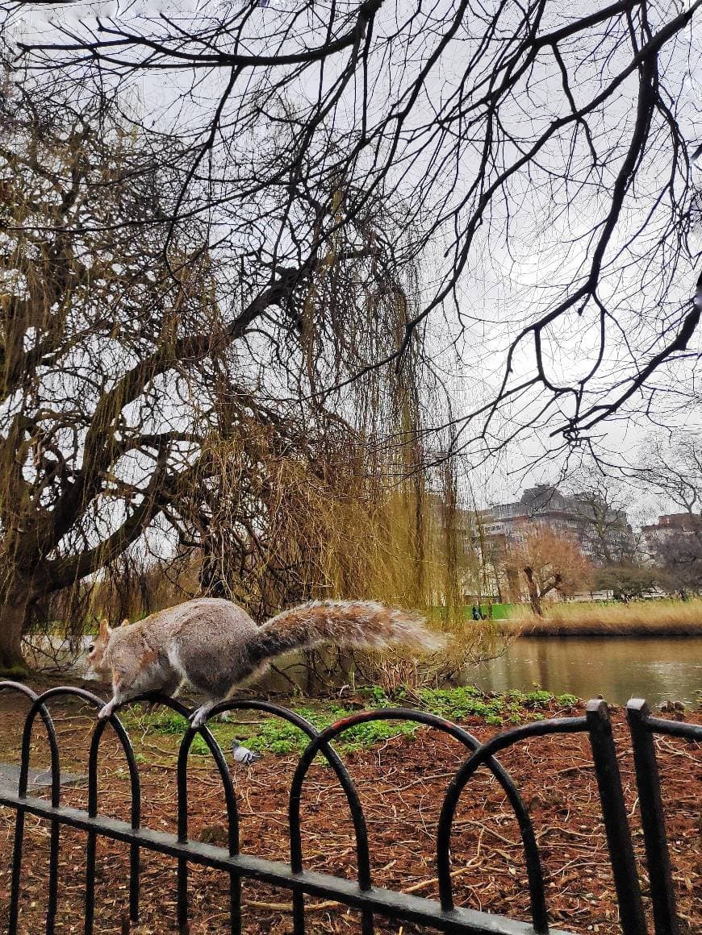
The distance between the lens and the curved fence hoop near (470, 745) is 57.7 cm.
From where the picture was taken, the grey squirrel is about 90.5 cm away.
The vector from the curved fence hoop near (470, 745) to the grey squirrel near (234, 645) has a length of 41.0 cm.
Going straight from the spot at (149, 642) to the spot at (215, 662) covers 13.4 cm.
The depth of the spot at (185, 643) is 91.8 cm.
